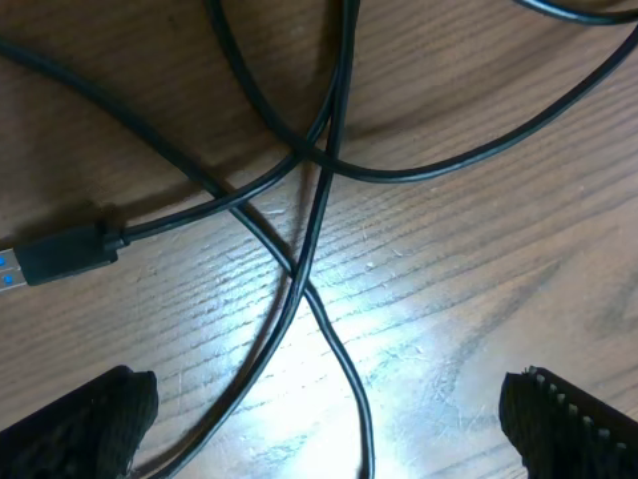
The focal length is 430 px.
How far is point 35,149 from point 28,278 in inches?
1.60

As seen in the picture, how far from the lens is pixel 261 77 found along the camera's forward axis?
14.4cm

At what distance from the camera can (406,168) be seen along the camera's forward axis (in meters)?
0.163

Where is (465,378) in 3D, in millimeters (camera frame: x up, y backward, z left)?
(-63, -193, -67)

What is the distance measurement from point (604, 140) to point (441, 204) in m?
0.078

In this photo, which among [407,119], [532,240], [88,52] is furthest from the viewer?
[532,240]

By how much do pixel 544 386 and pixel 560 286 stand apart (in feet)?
0.404

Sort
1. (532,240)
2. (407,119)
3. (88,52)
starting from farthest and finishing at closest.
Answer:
(532,240) → (407,119) → (88,52)

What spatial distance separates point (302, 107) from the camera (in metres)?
0.149

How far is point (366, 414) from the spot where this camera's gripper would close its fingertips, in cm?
9.9

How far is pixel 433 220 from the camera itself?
0.170 meters

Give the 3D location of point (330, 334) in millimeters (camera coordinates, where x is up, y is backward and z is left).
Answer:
(-37, -170, -5)

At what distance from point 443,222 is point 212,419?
121 mm

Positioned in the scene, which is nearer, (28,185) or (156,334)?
(28,185)

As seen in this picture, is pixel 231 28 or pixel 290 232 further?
pixel 290 232

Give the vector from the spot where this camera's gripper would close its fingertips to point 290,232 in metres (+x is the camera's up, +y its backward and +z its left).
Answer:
(0.037, -0.064, 0.012)

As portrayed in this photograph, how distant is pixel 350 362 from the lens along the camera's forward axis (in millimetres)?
176

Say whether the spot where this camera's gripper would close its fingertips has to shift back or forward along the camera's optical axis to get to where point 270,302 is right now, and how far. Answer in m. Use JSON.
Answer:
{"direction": "forward", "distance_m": 0.070}

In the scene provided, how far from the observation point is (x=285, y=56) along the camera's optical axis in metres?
0.144

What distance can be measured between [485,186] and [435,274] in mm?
41

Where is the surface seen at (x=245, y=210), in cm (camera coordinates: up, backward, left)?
(1.0, -15.4, 2.6)

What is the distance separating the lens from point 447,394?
0.193 metres

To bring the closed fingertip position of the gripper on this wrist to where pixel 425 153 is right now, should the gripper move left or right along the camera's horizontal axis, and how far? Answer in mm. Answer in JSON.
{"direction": "right", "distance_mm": 39}

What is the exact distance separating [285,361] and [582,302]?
14.0cm

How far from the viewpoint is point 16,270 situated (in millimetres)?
142

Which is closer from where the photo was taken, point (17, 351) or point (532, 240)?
point (17, 351)

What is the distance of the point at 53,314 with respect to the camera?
150 millimetres
